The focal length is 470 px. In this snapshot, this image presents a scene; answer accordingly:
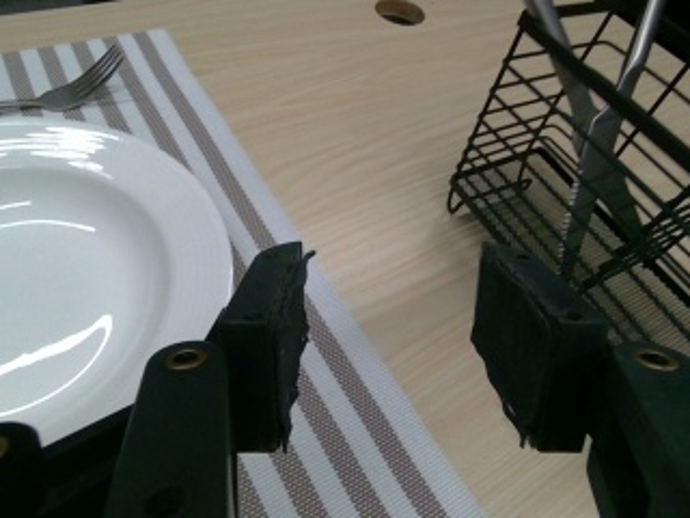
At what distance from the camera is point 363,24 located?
422mm

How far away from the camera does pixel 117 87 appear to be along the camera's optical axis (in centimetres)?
33.0

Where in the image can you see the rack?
[652, 214]

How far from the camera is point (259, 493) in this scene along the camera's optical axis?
7.92 inches

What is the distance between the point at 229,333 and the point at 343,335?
0.578ft

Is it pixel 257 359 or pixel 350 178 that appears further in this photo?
pixel 350 178

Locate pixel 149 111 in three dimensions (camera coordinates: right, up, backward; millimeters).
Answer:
(-134, 101, -321)

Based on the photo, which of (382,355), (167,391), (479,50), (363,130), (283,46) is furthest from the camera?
(479,50)

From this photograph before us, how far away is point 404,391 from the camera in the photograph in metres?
0.23

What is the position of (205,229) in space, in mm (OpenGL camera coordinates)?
(-69, 14, -233)

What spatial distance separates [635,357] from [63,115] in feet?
1.14

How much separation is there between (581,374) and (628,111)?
0.468 ft

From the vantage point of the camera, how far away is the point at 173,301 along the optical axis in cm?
21.7

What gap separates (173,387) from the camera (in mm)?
64

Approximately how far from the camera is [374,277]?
27.1 cm

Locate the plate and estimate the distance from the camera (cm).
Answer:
(37, 260), 24.0 cm

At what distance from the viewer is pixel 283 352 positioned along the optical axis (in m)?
0.08

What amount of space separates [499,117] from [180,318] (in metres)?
0.29
